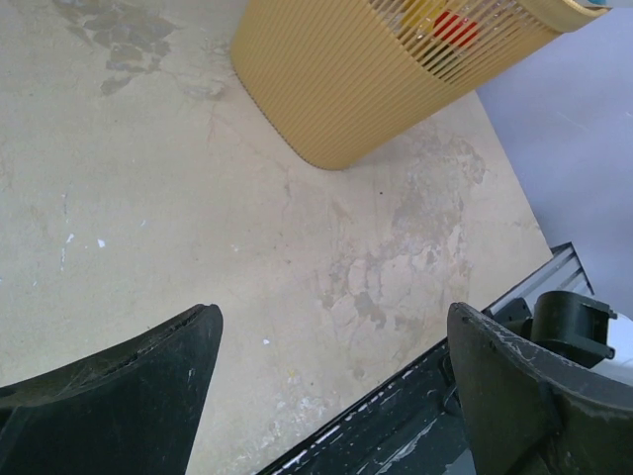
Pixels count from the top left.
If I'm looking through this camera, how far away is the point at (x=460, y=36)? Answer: 295 mm
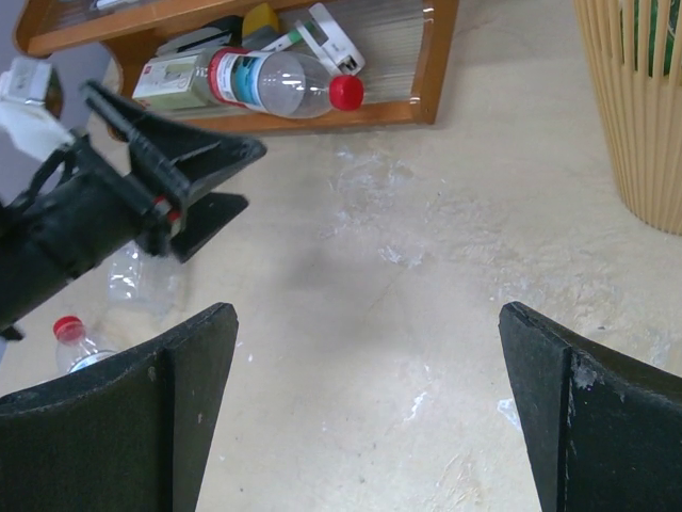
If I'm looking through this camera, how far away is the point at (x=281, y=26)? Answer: 569 mm
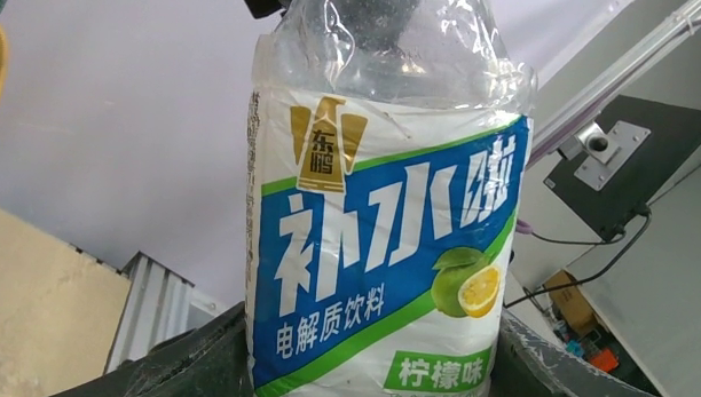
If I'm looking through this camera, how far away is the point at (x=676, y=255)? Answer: 2431 mm
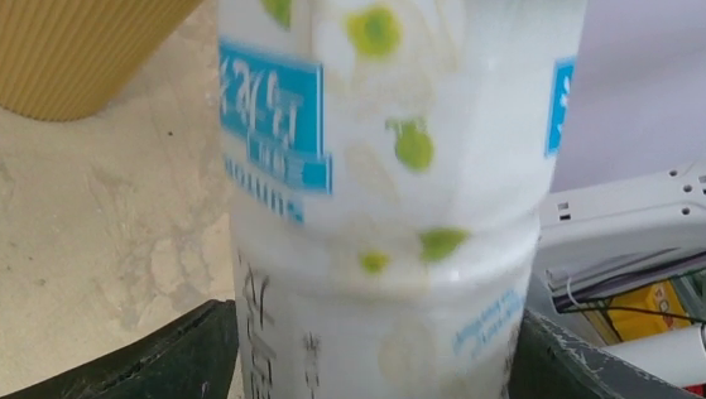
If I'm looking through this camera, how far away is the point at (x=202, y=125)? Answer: 506 mm
